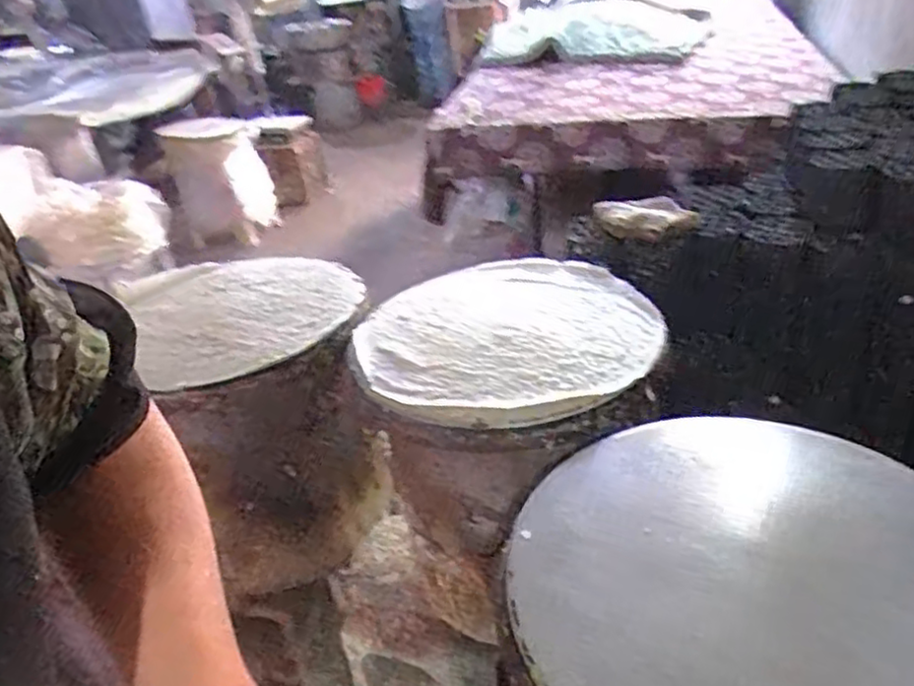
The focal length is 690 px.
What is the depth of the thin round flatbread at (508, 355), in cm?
89.9
